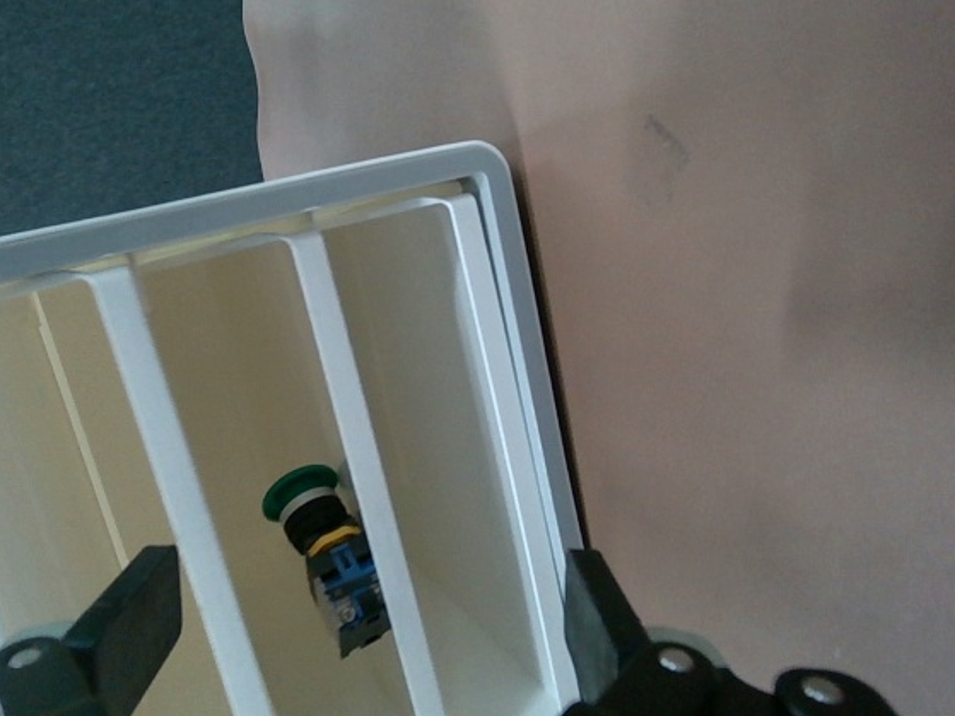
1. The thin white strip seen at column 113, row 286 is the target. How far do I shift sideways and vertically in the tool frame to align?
left: 3.4 inches, then up: 2.9 inches
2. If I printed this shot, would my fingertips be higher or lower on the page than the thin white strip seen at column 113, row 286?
lower
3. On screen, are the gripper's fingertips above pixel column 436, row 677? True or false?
true
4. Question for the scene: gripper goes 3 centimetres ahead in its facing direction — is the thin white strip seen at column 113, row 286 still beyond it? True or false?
true
